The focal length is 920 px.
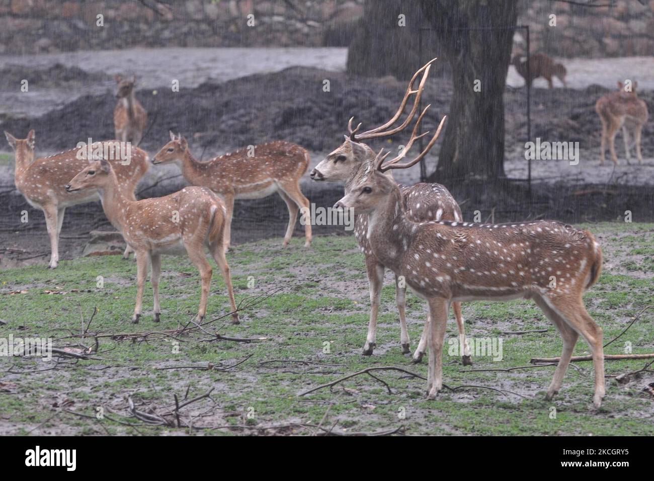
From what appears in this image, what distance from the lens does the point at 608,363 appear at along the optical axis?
23.1ft

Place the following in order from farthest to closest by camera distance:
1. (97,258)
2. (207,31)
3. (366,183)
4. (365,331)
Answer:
1. (207,31)
2. (97,258)
3. (365,331)
4. (366,183)

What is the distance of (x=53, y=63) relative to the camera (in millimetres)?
21297

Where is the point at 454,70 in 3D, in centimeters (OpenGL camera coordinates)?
(182, 242, -1310)

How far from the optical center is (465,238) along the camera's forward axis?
21.3ft

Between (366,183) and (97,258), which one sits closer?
(366,183)

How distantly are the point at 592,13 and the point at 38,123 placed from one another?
1468cm

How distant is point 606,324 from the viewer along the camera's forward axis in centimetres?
813

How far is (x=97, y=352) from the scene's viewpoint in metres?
7.54

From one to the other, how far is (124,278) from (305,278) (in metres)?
2.10

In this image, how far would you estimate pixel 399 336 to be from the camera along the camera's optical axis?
26.7 ft

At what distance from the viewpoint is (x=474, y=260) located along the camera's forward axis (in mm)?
6359

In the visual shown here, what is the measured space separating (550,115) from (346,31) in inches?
272

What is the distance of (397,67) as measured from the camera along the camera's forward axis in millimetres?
19047

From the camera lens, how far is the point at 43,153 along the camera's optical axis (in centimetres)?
1606

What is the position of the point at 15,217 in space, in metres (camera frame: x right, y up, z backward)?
(-4.68, 0.35, -13.84)

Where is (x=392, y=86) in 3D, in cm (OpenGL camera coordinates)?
(128, 303, -1809)

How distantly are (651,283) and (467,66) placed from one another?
16.5ft

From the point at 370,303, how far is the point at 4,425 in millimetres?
4124

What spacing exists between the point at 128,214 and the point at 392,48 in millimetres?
11344
